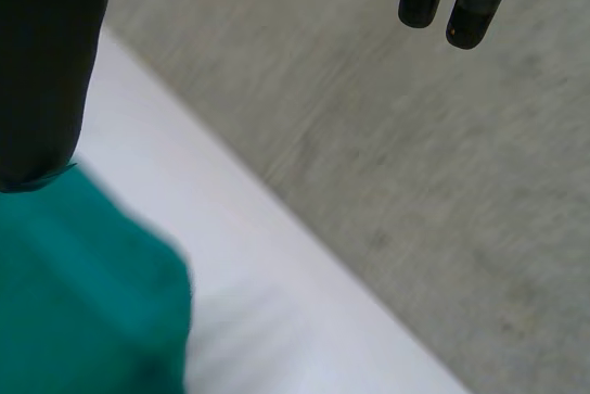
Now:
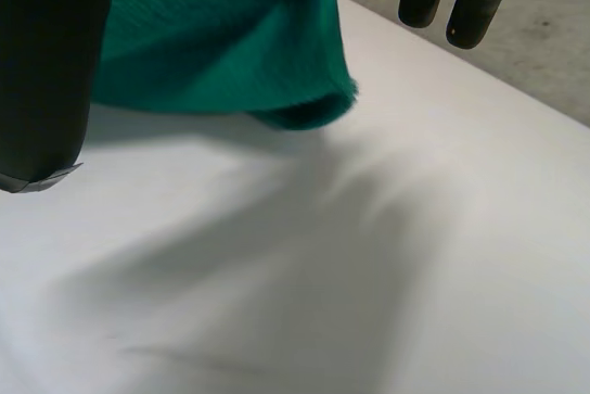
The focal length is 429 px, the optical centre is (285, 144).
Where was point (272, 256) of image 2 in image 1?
out of view
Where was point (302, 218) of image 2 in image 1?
out of view
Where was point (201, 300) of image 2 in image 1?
out of view
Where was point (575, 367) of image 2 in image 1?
out of view
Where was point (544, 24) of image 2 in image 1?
[381, 238]
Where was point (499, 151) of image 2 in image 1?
[320, 357]
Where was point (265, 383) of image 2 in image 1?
out of view
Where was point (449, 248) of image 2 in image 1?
out of view
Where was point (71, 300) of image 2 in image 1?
out of view
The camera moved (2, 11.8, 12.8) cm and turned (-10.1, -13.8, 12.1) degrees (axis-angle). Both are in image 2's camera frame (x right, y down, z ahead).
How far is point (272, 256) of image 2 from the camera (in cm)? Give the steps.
Same point in image 1: out of view, so can't triangulate
Depth ≈ 17.3 cm
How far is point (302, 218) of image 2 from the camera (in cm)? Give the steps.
Same point in image 1: out of view, so can't triangulate
Depth ≈ 19.6 cm
